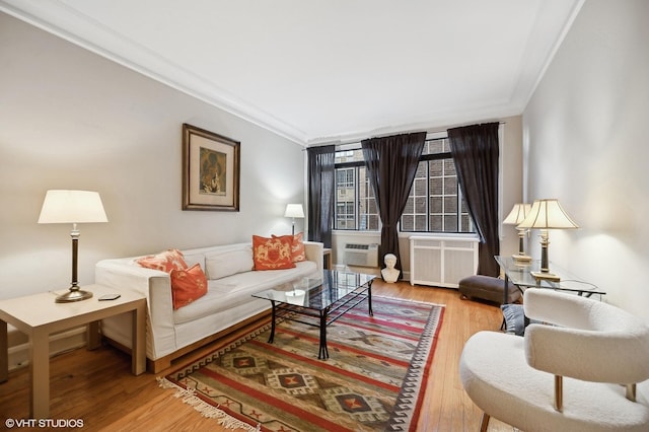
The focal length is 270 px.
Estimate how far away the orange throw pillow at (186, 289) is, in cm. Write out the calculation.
Edge pixels: (171, 291), (207, 281)
Real size ≈ 29.8 cm
Size in the image = √((207 - 171)² + (291 - 281)²) = 37 px
Distance = focal length · real size / size in the image = 270 · 29.8 / 37 = 217.5 cm
